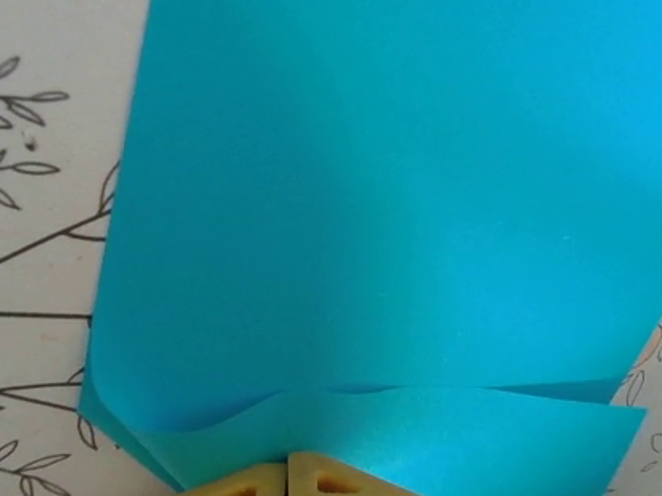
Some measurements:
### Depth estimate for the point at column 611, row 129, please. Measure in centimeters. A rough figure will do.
Around 9 cm.

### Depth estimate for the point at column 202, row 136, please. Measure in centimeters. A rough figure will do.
Around 6 cm.

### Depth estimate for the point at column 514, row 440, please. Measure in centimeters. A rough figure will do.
Around 12 cm.

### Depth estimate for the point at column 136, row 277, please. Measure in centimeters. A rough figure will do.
Around 7 cm.

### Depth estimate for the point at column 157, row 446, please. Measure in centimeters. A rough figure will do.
Around 8 cm.

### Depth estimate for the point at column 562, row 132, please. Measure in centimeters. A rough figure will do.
Around 9 cm.

